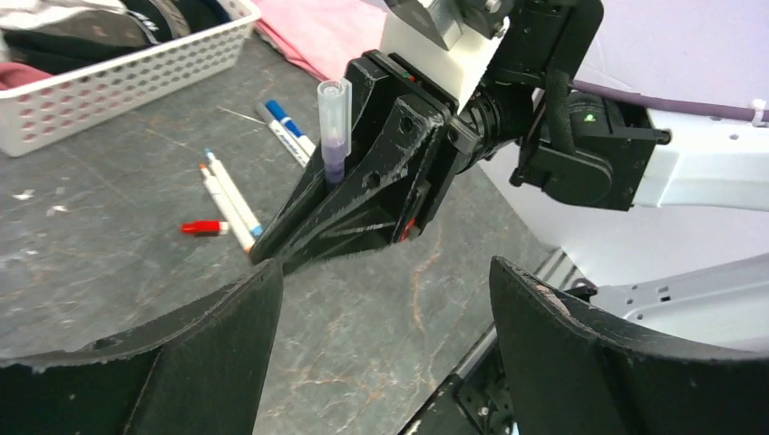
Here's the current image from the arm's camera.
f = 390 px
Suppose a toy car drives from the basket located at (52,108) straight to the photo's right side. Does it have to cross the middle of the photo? yes
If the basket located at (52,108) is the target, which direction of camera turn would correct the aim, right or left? left
